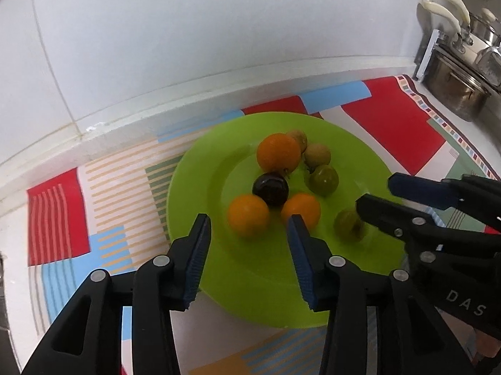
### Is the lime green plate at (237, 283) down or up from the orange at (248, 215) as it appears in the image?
down

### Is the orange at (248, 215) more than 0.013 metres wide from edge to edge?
yes

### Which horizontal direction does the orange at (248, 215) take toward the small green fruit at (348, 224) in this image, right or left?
right

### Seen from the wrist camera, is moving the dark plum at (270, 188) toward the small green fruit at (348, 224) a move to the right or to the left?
right

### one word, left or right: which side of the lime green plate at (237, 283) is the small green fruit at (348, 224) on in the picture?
right

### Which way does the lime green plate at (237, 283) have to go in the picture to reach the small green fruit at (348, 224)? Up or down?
up

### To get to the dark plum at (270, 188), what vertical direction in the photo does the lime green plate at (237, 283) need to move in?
up

